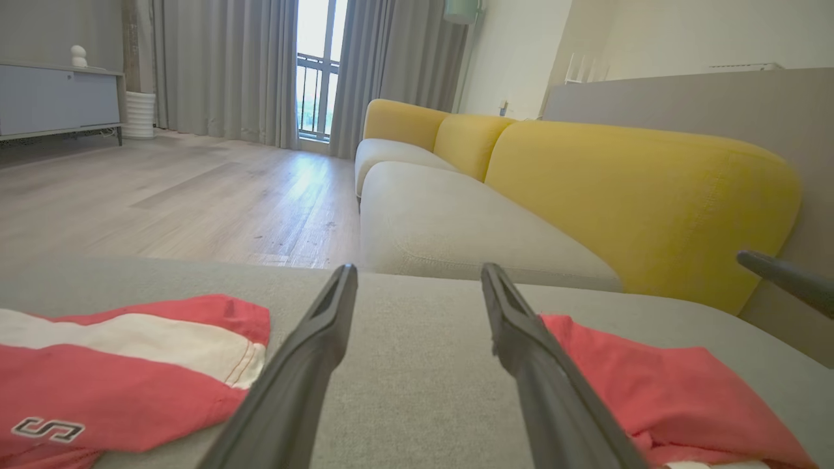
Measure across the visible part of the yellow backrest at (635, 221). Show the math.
Physical span ≈ 40.8 cm
Endpoints: (623, 284), (654, 130)
Apparent span = √((654 - 623)² + (284 - 130)²) = 157 px
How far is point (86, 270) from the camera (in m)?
0.324
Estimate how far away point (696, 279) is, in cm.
68.5
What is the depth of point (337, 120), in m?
3.425
